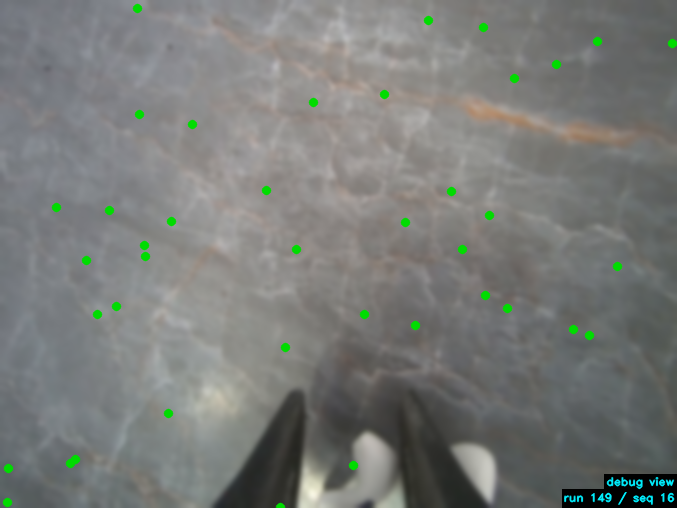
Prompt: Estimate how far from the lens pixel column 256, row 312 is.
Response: Close to 11.2 centimetres.

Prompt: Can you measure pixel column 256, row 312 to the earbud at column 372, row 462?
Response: They're about 6.4 centimetres apart.

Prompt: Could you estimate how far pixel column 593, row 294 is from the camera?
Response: Estimated at 8.8 centimetres.

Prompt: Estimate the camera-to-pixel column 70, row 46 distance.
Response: Estimated at 14.0 centimetres.

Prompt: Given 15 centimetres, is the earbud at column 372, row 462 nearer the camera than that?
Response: Yes.

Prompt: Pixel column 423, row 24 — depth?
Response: It's about 10.4 centimetres away.

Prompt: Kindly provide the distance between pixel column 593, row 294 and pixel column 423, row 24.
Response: Roughly 10.7 centimetres in a straight line.

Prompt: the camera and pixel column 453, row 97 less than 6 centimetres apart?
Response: No.

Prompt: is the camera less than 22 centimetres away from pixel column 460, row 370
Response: Yes.

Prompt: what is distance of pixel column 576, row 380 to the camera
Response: The depth is 8.8 centimetres.

